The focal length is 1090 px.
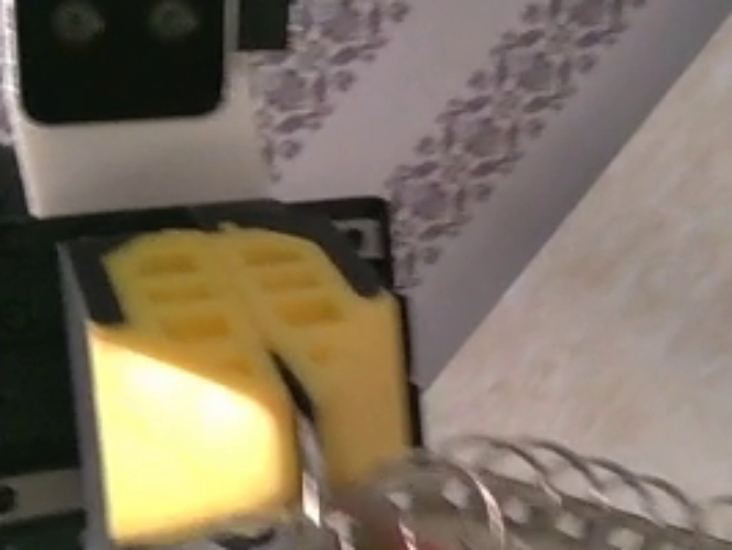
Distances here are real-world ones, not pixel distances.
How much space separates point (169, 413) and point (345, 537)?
0.032 m

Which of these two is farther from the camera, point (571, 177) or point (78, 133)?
point (571, 177)

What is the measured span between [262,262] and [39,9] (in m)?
0.064

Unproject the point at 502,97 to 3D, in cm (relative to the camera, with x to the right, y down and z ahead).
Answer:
(9.8, -12.8, 77.7)

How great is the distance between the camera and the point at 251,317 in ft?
0.575

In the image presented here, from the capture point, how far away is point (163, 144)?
0.222 metres

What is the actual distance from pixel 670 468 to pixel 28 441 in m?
0.383

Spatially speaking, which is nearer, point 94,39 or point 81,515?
point 94,39

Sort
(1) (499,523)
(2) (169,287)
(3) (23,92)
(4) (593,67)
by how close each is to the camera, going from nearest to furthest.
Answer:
(1) (499,523) → (2) (169,287) → (3) (23,92) → (4) (593,67)

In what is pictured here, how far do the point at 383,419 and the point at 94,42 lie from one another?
3.72 inches

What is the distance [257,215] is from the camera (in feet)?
0.706

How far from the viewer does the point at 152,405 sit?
16.2cm

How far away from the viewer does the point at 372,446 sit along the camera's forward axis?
0.165 metres

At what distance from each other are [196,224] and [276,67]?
1.764 ft

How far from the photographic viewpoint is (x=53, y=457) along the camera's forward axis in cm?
23.0

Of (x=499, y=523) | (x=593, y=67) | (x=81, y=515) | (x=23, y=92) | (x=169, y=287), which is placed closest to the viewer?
(x=499, y=523)

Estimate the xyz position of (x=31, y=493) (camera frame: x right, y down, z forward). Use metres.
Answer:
(-0.069, 0.045, 0.227)

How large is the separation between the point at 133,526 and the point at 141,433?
15 mm

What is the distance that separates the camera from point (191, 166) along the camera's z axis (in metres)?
0.226

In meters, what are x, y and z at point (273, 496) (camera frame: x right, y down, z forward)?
(-0.013, 0.032, 0.155)

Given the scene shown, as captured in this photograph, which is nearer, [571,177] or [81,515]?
[81,515]

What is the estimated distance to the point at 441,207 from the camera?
0.794m

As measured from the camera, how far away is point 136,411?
0.164m
